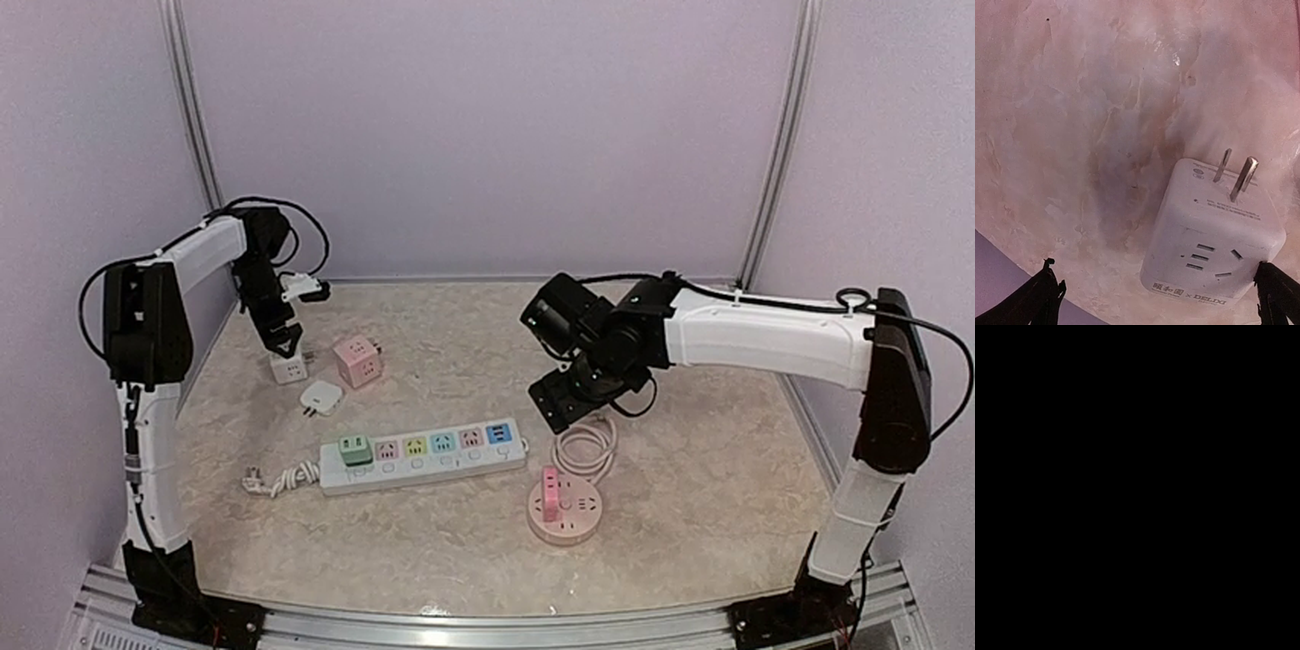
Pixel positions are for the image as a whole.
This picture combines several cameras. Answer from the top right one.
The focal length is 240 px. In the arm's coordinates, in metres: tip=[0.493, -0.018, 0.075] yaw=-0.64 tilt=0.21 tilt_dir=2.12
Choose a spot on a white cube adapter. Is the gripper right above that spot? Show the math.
White cube adapter: at (1210, 237)
Going straight down, the gripper lands at: (1160, 267)
Offset right in the image ≈ 0.021 m
Offset up in the image ≈ 0.019 m
Image right, in the arm's axes = (cos(yaw), sin(yaw)) = (cos(-0.64), sin(-0.64)) = (0.802, -0.597)
Image up, in the arm's axes = (-sin(yaw), cos(yaw)) = (0.597, 0.802)
Move = offset right × image right + offset up × image up = 0.021 × (0.802, -0.597) + 0.019 × (0.597, 0.802) = (0.028, 0.003) m
New position = tip + move = (0.493, -0.018) + (0.028, 0.003) = (0.521, -0.015) m
Distance to move = √(0.028² + 0.003²) = 0.028 m
Lined up (within 0.02 m)? 0.028 ≥ 0.02, so no
